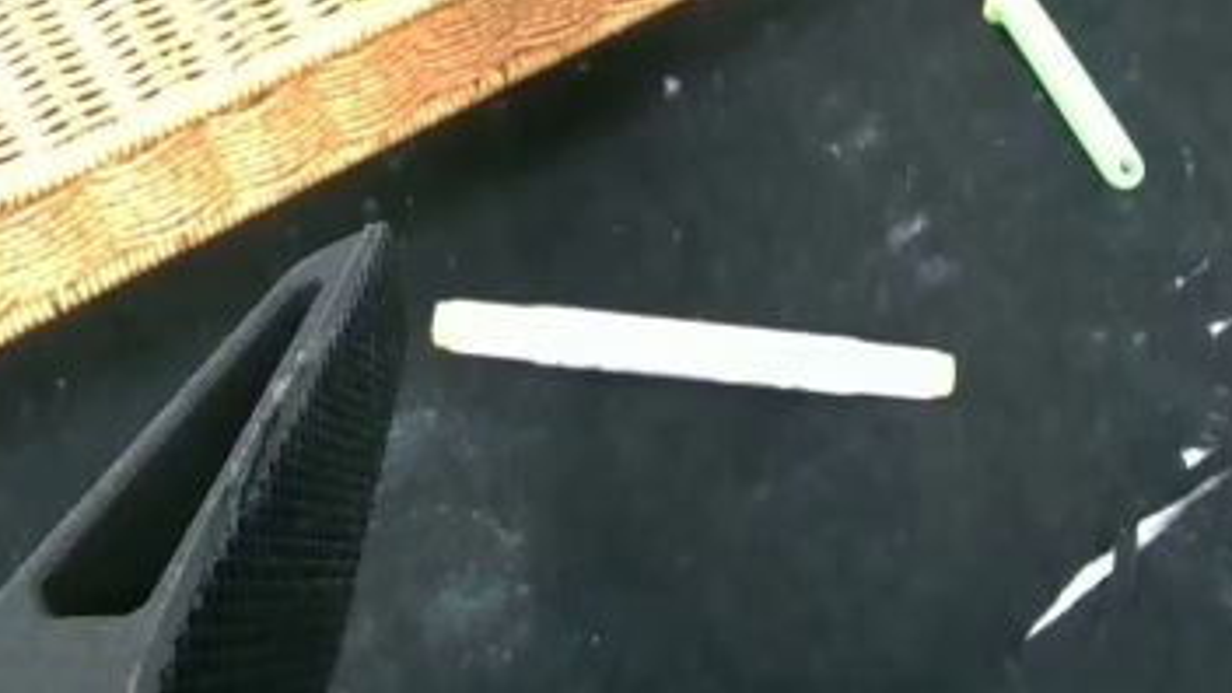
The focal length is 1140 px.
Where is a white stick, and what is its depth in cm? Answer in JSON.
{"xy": [516, 330], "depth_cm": 32.6}
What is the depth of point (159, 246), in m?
0.323
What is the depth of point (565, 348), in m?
0.327
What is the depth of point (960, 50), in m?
0.391
